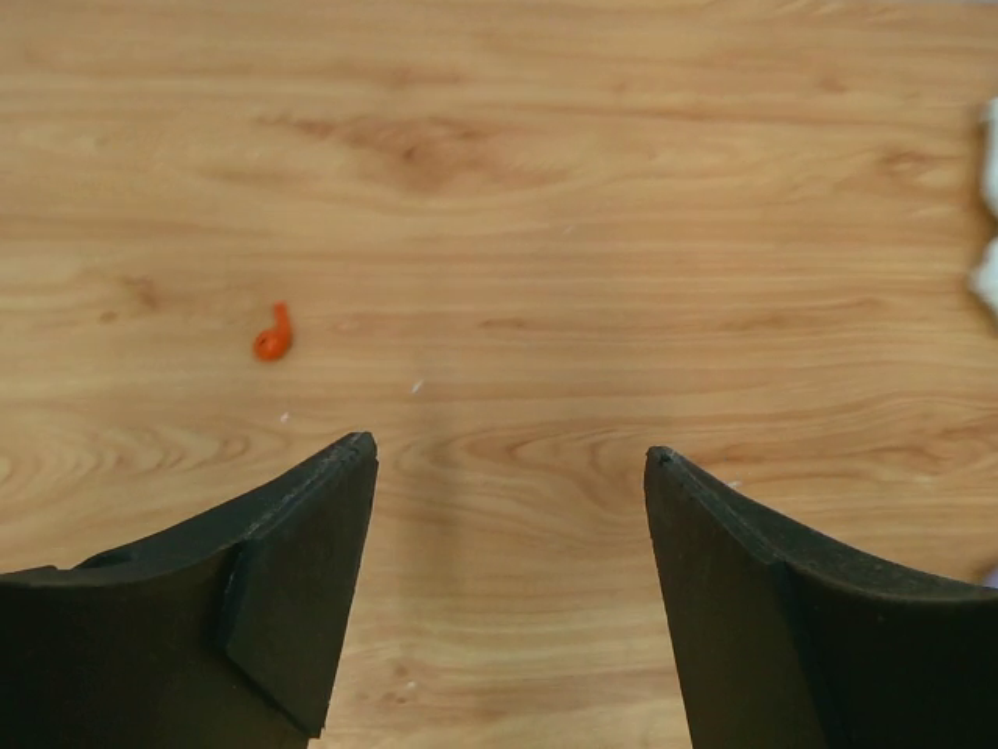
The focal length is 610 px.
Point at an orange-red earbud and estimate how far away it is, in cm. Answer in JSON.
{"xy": [272, 344], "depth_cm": 29.6}
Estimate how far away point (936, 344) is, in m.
0.35
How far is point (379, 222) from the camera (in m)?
0.33
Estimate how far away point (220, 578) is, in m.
0.07
